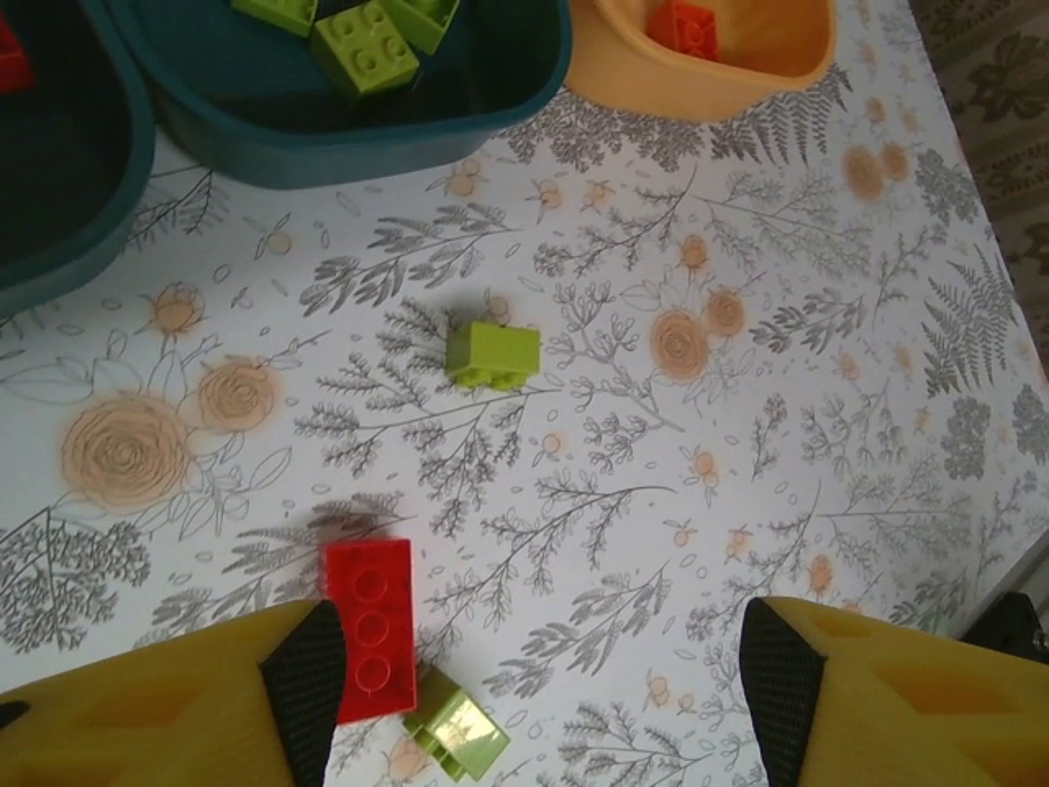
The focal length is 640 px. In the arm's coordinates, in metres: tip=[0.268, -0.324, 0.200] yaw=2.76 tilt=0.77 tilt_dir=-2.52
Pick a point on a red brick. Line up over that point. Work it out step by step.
Red brick: pixel (369, 623)
Spot straight below the gripper: (337, 559)
Offset right in the picture ≈ 0.013 m
Offset up in the picture ≈ -0.024 m
Picture right, in the arm's axes = (cos(yaw), sin(yaw)) = (cos(2.76), sin(2.76)) = (-0.928, 0.372)
Picture up, in the arm's axes = (-sin(yaw), cos(yaw)) = (-0.372, -0.928)
Move = offset right × picture right + offset up × picture up = 0.013 × (-0.928, 0.372) + (-0.024) × (-0.372, -0.928) = (-0.003, 0.027) m
New position = tip + move = (0.268, -0.324) + (-0.003, 0.027) = (0.265, -0.297) m
Distance to move = √((-0.003)² + 0.027²) = 0.027 m
Lined up before moving (within 0.02 m)? 0.027 ≥ 0.02, so no
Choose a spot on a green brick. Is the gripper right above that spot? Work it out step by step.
Green brick: pixel (463, 728)
Spot straight below the gripper: (337, 559)
Offset right in the picture ≈ 0.047 m
Offset up in the picture ≈ -0.063 m
Picture right, in the arm's axes = (cos(yaw), sin(yaw)) = (cos(2.76), sin(2.76)) = (-0.928, 0.372)
Picture up, in the arm's axes = (-sin(yaw), cos(yaw)) = (-0.372, -0.928)
Move = offset right × picture right + offset up × picture up = 0.047 × (-0.928, 0.372) + (-0.063) × (-0.372, -0.928) = (-0.020, 0.076) m
New position = tip + move = (0.268, -0.324) + (-0.020, 0.076) = (0.248, -0.248) m
Distance to move = √((-0.020)² + 0.076²) = 0.079 m
Lined up (within 0.02 m)? 0.079 ≥ 0.02, so no
